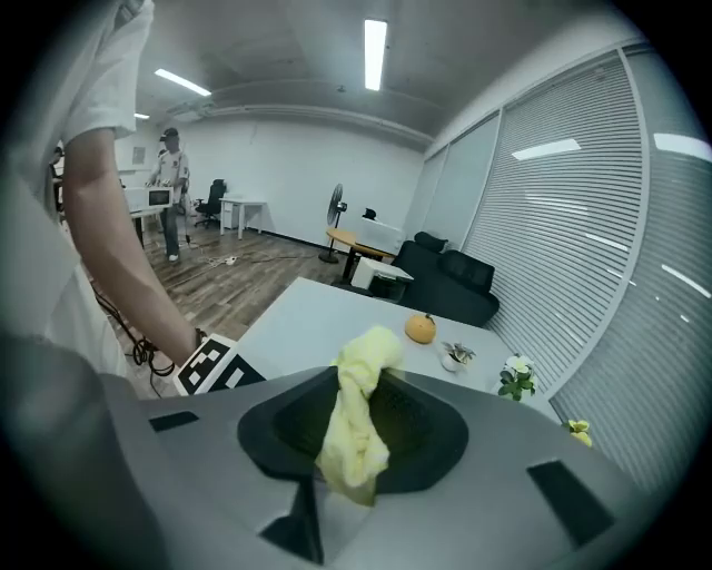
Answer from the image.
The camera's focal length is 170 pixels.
I need to know if point <379, 177> is closer than 1 m to the camera. -> nope
Taking point <231, 298> as the closer one, how much farther is point <272, 193>? Round it. -> approx. 1.8 m
Please tell me the depth of point <502, 232> as seen from the camera. Round it. -> approx. 0.8 m
how far is point <272, 193> from point <379, 177> in real life
Round it. -> approx. 2.4 m
How much distance separates the camera from point <303, 195>? Round it. -> approx. 3.3 m
